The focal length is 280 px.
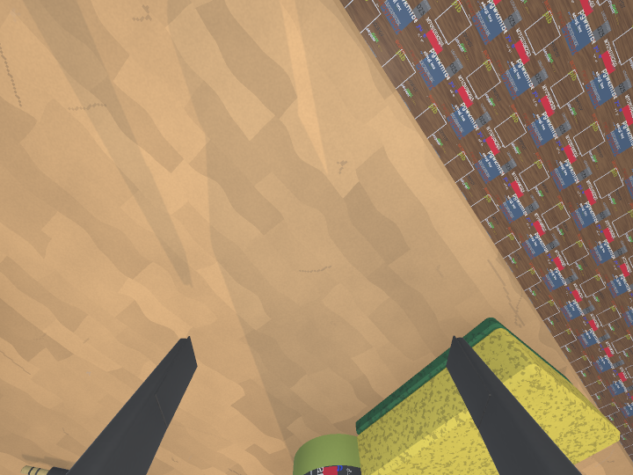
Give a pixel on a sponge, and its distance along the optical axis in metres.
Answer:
(446, 429), 0.107 metres

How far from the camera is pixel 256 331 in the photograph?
125 mm

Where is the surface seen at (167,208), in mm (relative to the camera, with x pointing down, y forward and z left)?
(-11, 105, 56)

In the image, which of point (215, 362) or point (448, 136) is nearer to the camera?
point (215, 362)

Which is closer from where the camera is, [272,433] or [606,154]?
[272,433]

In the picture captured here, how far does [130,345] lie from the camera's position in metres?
0.129

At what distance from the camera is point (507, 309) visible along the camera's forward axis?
120 mm

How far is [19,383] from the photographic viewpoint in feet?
0.455

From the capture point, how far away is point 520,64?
788mm

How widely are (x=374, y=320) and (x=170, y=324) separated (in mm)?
90

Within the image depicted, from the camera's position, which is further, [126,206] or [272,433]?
[272,433]

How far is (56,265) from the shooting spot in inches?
4.49

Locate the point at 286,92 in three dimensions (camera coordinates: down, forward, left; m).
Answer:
(-0.047, 0.090, 0.010)

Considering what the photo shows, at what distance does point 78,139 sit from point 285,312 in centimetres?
9.9

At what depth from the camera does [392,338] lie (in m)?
0.126

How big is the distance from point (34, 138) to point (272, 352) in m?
0.121

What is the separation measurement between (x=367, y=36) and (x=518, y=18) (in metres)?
0.405

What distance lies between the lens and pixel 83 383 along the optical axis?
5.44 inches
